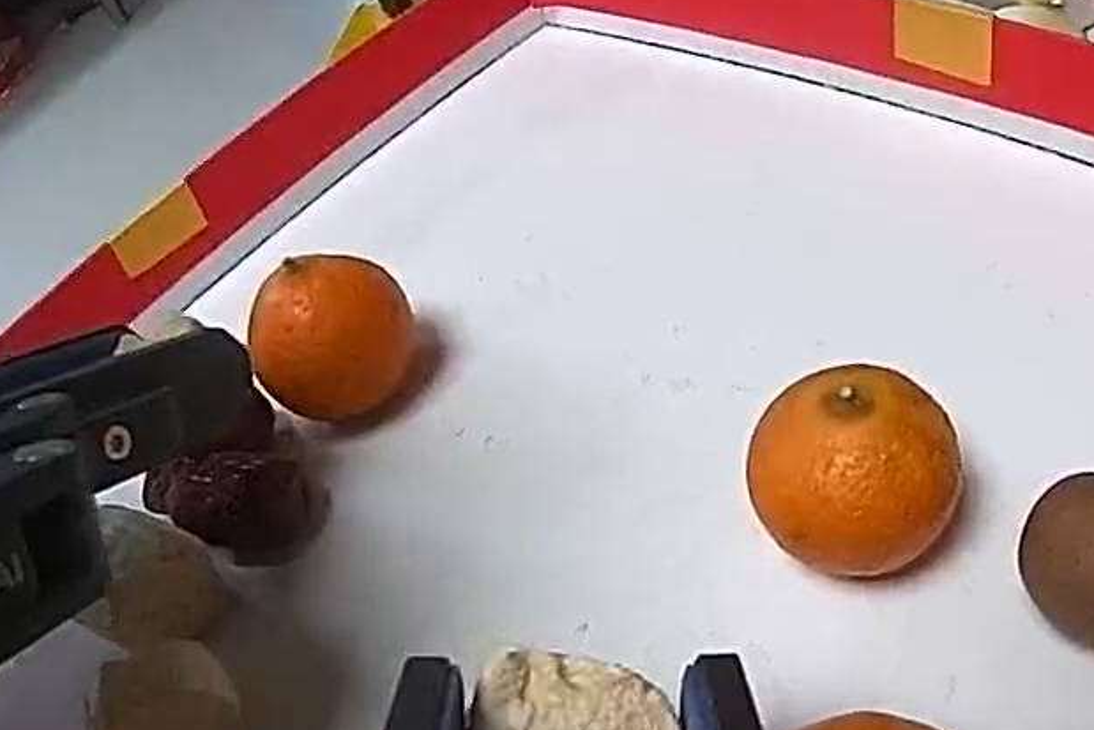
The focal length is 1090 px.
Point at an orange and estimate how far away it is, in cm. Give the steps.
Pixel: (856, 455)
Endpoints: (746, 471), (960, 471)
Span in the image = 960 − 746 = 214 px
Actual span ≈ 3.1 cm
Distance = focal length × actual span ÷ span in the image = 1090 × 3.1 ÷ 214 = 15.8 cm
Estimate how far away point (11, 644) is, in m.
0.10
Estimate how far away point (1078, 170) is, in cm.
20.8
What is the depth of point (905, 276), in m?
0.20
